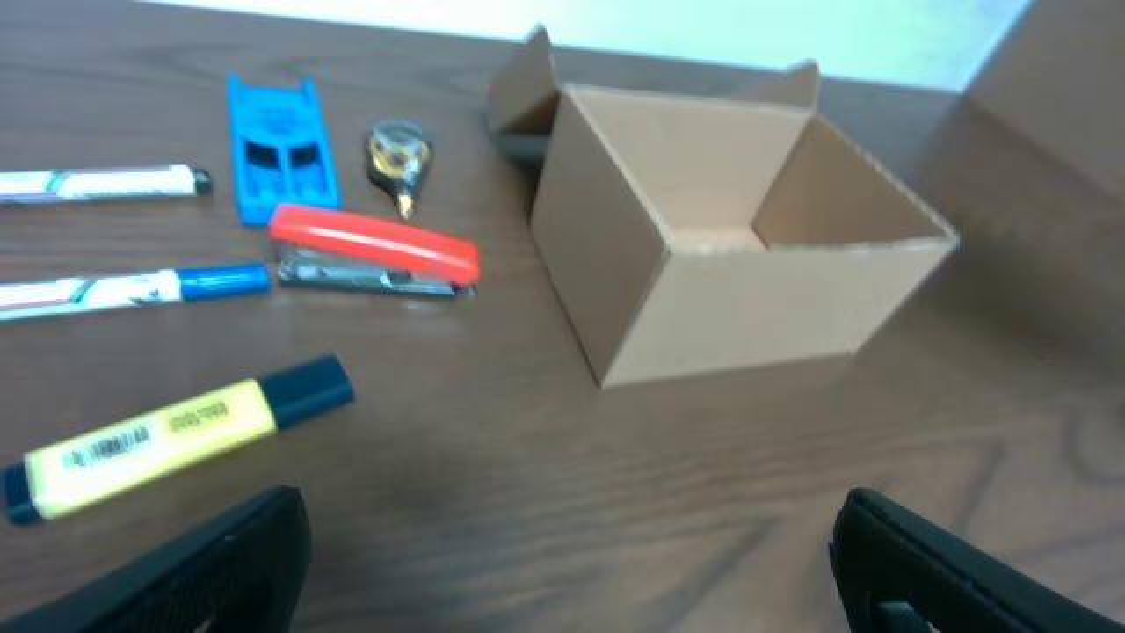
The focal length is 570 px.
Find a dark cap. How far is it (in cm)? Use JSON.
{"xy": [306, 389], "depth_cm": 24.2}
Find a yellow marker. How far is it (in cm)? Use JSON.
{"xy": [72, 473], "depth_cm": 19.8}
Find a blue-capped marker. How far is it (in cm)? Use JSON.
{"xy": [72, 296], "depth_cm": 24.7}
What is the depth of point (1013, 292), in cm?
49.5
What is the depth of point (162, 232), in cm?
29.9
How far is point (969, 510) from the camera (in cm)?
30.9
